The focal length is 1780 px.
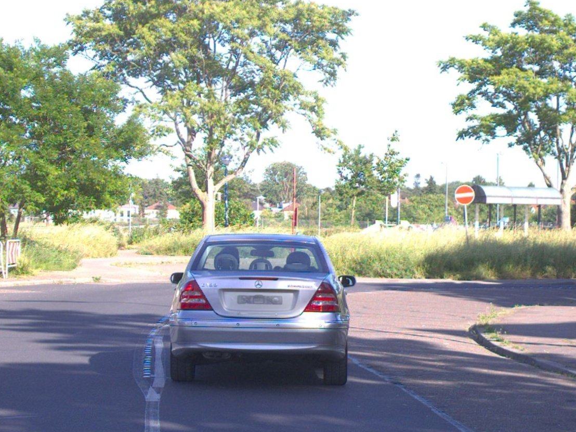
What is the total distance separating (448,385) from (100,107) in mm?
35447

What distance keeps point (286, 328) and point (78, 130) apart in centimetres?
3742

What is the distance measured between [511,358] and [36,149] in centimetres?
2994

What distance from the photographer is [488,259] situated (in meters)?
53.3

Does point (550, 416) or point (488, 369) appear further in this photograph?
point (488, 369)

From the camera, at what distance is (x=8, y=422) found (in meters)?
13.4

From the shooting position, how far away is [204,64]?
254ft

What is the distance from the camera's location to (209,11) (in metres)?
70.3

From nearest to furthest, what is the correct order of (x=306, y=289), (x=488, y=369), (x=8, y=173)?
(x=306, y=289) → (x=488, y=369) → (x=8, y=173)

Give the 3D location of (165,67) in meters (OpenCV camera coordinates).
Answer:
(-5.49, -6.59, 79.59)

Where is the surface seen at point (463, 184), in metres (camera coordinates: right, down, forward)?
(5.34, -0.94, 54.39)

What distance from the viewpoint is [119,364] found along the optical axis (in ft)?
62.3

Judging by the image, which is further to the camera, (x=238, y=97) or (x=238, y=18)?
(x=238, y=97)

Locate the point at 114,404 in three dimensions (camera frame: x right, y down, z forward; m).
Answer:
(-1.45, 1.57, 14.87)

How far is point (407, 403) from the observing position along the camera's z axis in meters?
15.7

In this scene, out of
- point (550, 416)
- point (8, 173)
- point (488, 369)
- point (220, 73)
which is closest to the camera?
point (550, 416)

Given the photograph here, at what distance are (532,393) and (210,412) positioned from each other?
3.70 m

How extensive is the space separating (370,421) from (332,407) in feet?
3.49

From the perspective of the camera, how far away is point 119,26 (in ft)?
236

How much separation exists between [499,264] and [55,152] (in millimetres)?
13568

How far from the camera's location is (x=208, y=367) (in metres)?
16.4

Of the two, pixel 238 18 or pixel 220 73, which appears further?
pixel 220 73

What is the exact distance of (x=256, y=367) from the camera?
53.7ft
